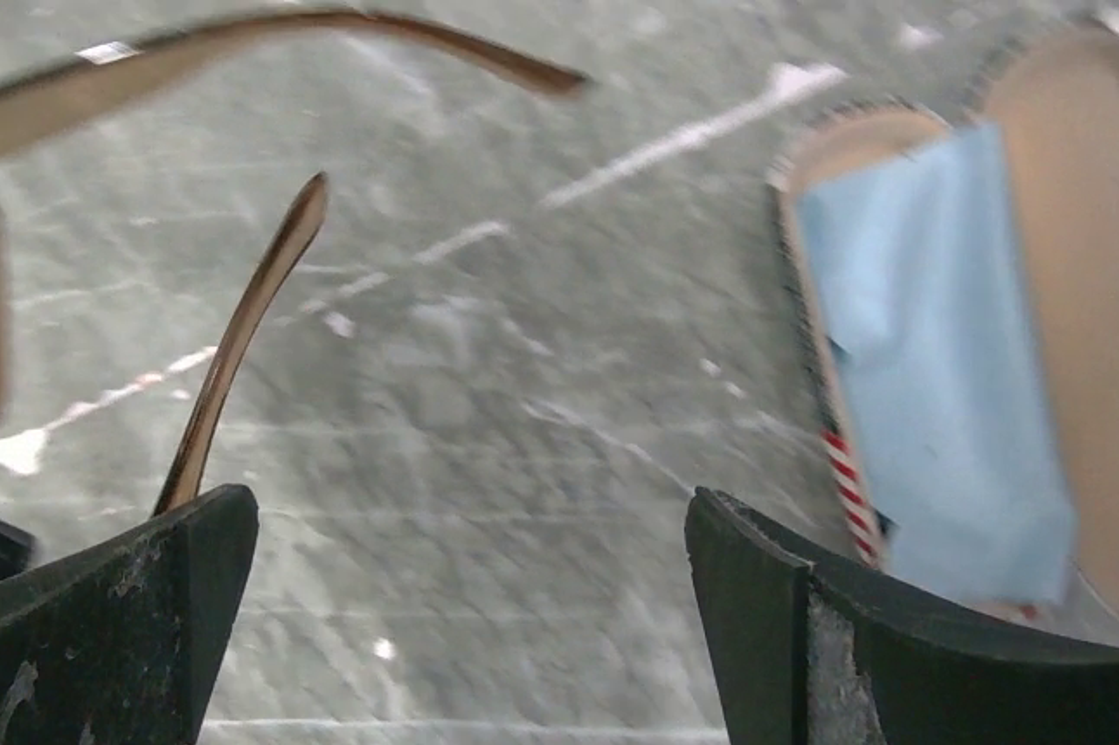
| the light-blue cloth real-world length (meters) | 0.137 |
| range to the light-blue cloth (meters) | 0.221 |
